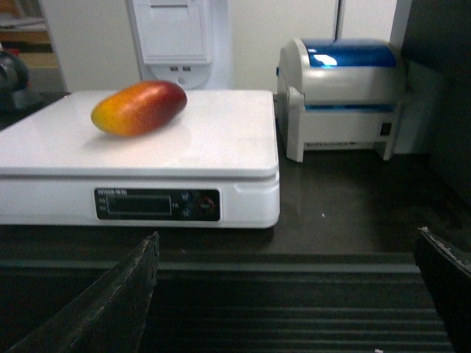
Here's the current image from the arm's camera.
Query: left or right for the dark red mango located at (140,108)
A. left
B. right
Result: A
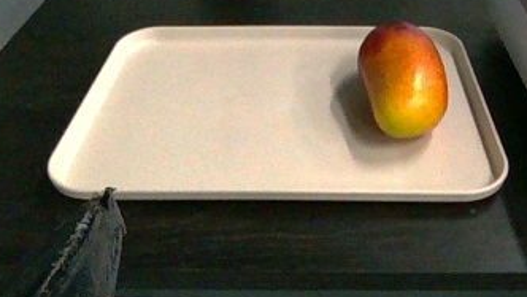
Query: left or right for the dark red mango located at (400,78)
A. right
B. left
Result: A
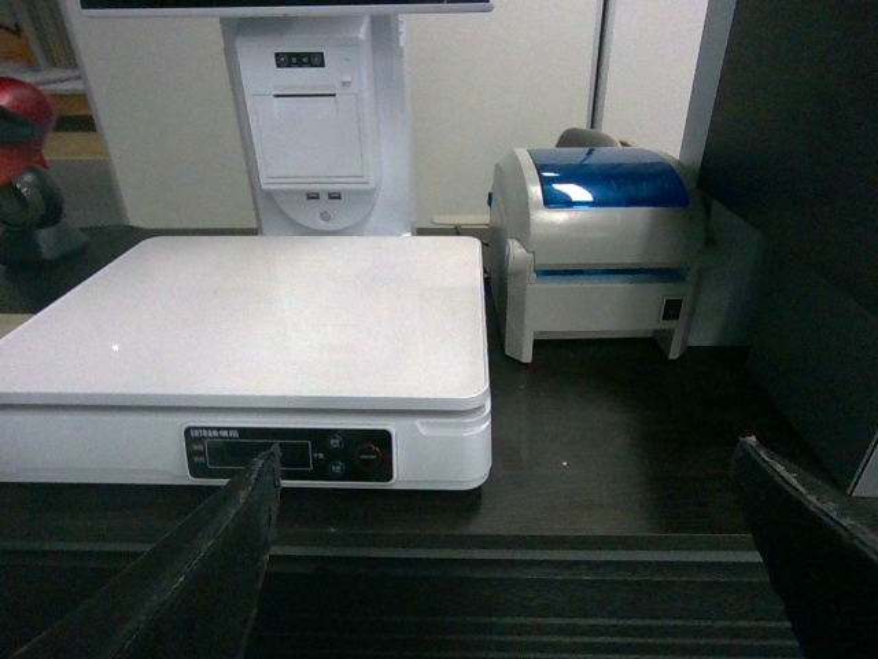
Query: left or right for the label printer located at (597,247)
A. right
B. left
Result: A
